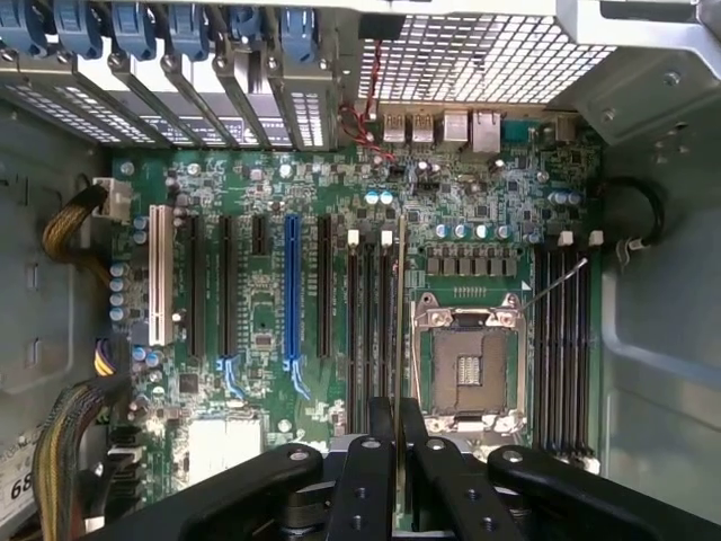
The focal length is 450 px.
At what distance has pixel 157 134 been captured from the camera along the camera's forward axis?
258mm

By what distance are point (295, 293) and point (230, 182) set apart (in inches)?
3.30

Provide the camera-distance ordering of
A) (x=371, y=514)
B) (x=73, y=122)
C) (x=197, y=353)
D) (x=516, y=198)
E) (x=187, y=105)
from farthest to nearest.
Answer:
(x=516, y=198) → (x=197, y=353) → (x=73, y=122) → (x=187, y=105) → (x=371, y=514)

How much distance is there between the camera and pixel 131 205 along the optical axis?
0.28 metres

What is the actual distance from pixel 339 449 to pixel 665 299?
0.23 metres

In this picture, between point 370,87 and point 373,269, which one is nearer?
point 370,87

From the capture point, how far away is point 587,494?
0.09 metres

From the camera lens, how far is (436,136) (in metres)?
0.28

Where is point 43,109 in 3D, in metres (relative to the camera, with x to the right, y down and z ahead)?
(-0.153, -0.080, 0.212)

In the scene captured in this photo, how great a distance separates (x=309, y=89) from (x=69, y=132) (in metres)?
0.16

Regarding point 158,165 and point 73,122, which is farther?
point 158,165

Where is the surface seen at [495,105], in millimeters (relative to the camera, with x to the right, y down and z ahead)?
(79, -100, 258)

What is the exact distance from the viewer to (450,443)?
4.40 inches

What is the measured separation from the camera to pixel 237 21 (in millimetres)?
167

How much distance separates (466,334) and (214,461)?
18.3cm

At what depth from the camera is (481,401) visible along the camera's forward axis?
0.29 meters

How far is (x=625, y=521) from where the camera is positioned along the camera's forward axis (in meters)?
0.08

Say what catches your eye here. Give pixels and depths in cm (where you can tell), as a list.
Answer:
- ram [401,316]
- socket [468,366]: 29.4 cm
